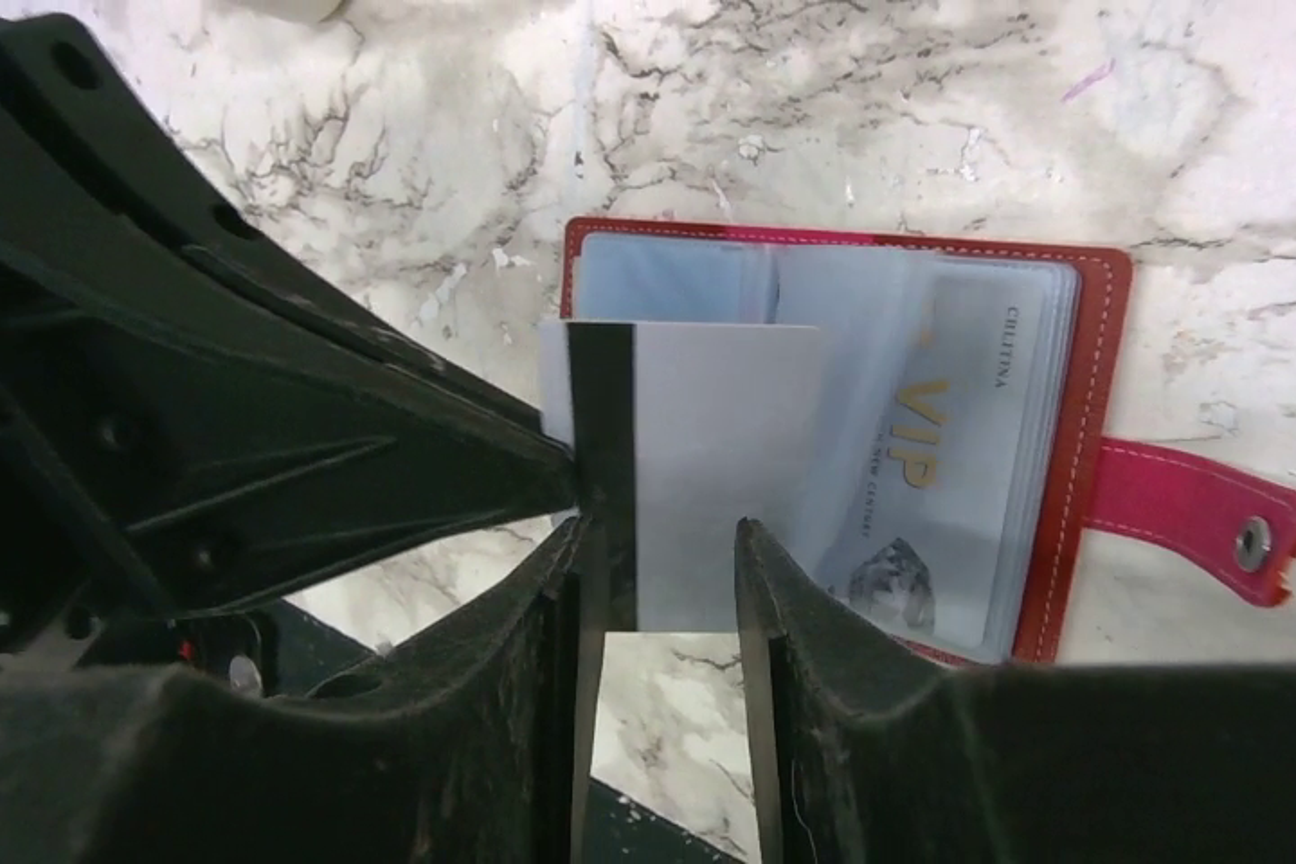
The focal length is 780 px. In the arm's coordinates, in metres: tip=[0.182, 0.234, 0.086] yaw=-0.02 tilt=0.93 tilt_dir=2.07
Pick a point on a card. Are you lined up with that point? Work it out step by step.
Card: at (702, 468)
Spot straight below the gripper: (709, 522)
Offset right in the picture ≈ 0.001 m
Offset up in the picture ≈ 0.012 m
Picture right, in the arm's axes = (cos(yaw), sin(yaw)) = (cos(-0.02), sin(-0.02)) = (1.000, -0.020)
Picture up, in the arm's axes = (-sin(yaw), cos(yaw)) = (0.020, 1.000)
Move = offset right × picture right + offset up × picture up = 0.001 × (1.000, -0.020) + 0.012 × (0.020, 1.000) = (0.001, 0.012) m
Goal = tip + move = (0.182, 0.234) + (0.001, 0.012) = (0.183, 0.246) m
Length of the move = √(0.001² + 0.012²) = 0.012 m
Lined up (within 0.02 m)? 0.012 < 0.02, so yes
